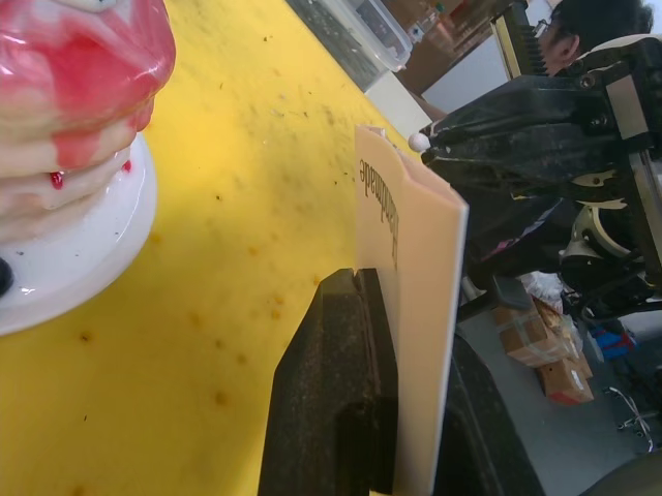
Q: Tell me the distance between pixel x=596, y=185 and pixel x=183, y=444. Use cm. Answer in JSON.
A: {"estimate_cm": 17}
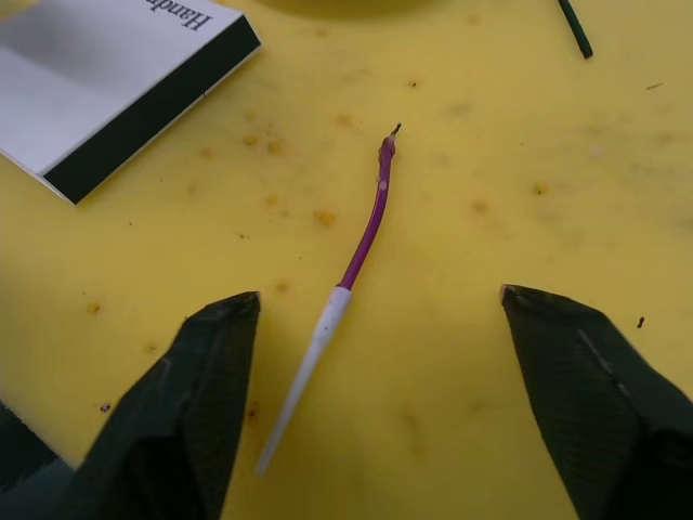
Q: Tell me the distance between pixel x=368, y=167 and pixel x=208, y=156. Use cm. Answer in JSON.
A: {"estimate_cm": 5}
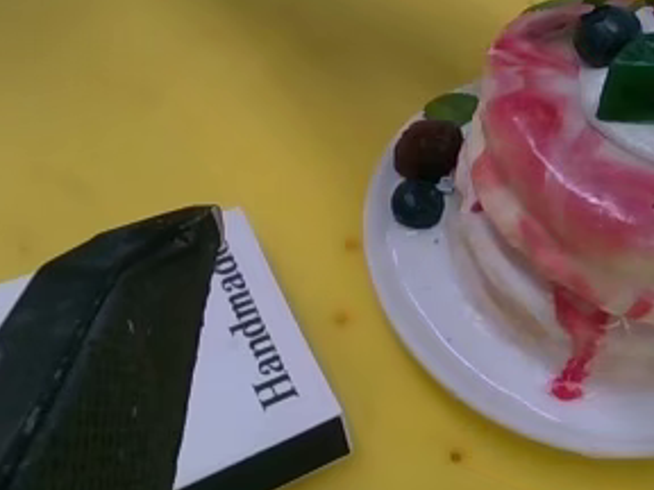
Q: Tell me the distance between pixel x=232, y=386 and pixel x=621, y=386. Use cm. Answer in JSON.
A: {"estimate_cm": 9}
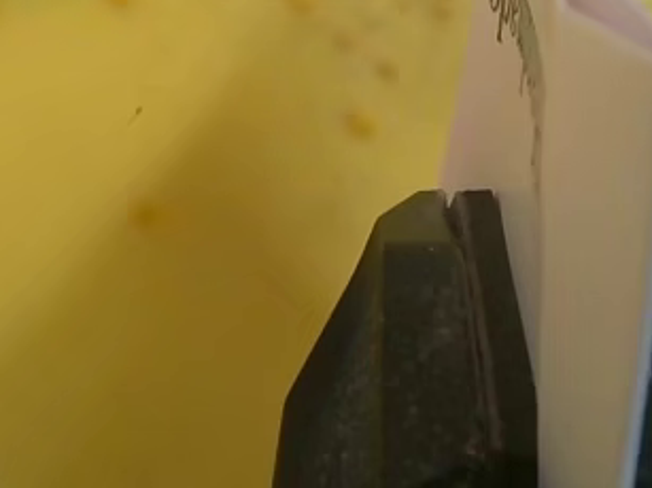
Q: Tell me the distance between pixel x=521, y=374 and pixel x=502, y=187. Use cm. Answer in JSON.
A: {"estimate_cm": 2}
